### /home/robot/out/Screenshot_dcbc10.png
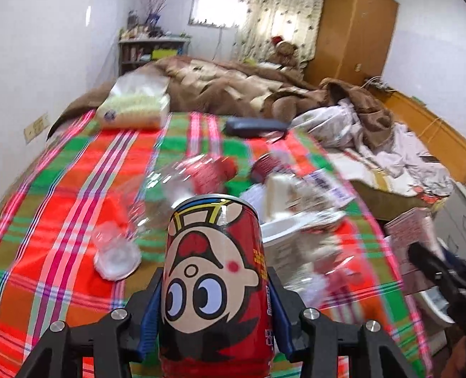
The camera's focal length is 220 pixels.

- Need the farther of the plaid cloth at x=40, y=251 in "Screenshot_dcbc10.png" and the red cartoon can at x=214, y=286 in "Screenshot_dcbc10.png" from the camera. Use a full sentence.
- Checking the plaid cloth at x=40, y=251 in "Screenshot_dcbc10.png" against the red cartoon can at x=214, y=286 in "Screenshot_dcbc10.png", the farther from the camera turns out to be the plaid cloth.
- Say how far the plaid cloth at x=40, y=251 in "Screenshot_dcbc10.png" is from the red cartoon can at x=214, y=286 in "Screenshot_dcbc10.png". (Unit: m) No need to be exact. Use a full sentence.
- The segment joining the plaid cloth at x=40, y=251 in "Screenshot_dcbc10.png" and the red cartoon can at x=214, y=286 in "Screenshot_dcbc10.png" has a length of 0.21 metres.
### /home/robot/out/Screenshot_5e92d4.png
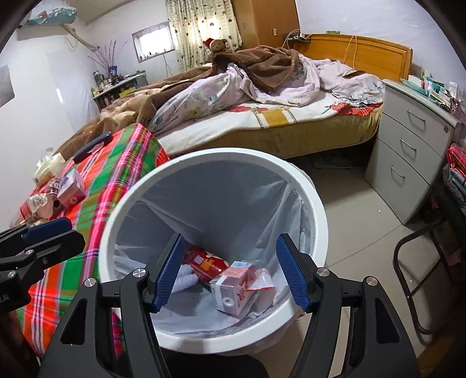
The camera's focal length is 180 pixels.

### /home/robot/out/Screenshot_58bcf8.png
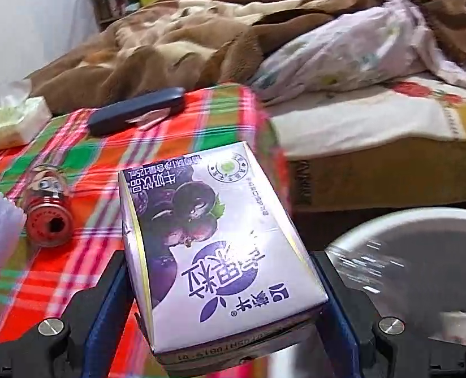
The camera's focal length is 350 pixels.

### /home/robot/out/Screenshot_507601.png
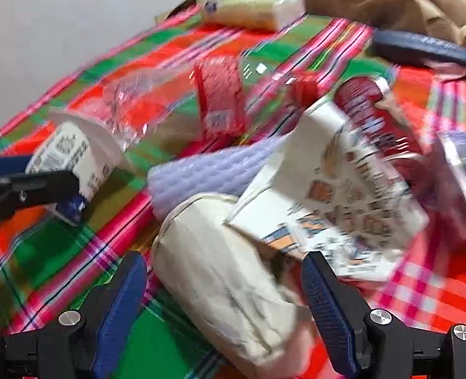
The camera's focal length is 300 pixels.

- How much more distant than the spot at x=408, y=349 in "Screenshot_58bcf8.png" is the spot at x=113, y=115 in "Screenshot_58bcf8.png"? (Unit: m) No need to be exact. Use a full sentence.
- The depth of the spot at x=113, y=115 in "Screenshot_58bcf8.png" minus the depth of the spot at x=408, y=349 in "Screenshot_58bcf8.png" comes out to 0.38 metres.
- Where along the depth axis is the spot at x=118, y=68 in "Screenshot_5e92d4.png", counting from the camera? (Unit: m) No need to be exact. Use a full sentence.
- The camera sees the spot at x=118, y=68 in "Screenshot_5e92d4.png" at a depth of 1.77 metres.
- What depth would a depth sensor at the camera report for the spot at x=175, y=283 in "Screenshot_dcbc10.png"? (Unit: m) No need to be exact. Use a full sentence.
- Judging by eye, the spot at x=175, y=283 in "Screenshot_dcbc10.png" is 0.09 metres from the camera.
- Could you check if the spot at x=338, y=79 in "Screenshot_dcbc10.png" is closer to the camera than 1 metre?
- No.
